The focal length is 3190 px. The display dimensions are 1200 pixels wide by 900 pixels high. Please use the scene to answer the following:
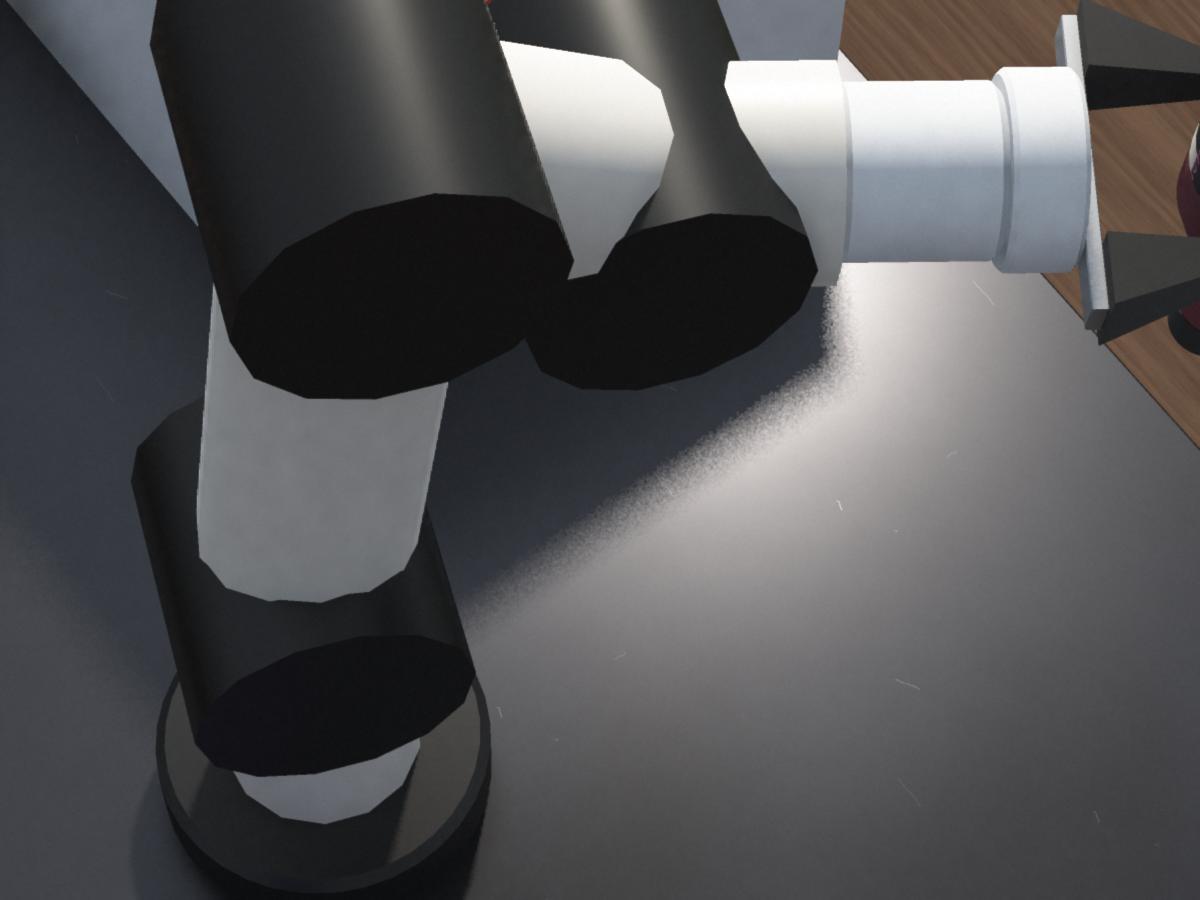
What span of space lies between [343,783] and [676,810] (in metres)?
0.146

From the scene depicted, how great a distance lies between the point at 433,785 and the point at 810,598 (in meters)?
0.187

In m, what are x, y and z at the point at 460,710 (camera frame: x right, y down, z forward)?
(-0.055, 0.103, 1.256)

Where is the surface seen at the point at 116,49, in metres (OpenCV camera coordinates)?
(-0.207, -0.172, 1.366)

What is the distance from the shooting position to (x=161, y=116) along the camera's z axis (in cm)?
136.5

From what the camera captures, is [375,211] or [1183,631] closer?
[375,211]

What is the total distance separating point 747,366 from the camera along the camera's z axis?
1.380 metres

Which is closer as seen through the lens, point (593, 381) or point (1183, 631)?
point (593, 381)

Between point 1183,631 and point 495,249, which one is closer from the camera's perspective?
point 495,249

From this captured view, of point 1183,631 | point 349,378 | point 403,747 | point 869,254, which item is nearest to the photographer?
point 349,378

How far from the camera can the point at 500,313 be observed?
924 millimetres

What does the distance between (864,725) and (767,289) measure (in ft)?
0.956

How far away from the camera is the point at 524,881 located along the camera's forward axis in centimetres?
125.8

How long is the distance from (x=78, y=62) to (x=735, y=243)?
1.634 ft

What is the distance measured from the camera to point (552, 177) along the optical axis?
954mm

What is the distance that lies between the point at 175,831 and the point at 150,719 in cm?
5.5

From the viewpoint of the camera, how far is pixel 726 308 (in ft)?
3.487

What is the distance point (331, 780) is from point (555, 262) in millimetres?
352

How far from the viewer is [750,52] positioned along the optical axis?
1.349 metres

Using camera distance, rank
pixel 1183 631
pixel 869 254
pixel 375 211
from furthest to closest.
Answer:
pixel 1183 631 → pixel 869 254 → pixel 375 211

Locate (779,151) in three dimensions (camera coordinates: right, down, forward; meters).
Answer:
(0.059, -0.098, 1.042)

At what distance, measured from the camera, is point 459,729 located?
4.108ft

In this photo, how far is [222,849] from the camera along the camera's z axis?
1.225 m
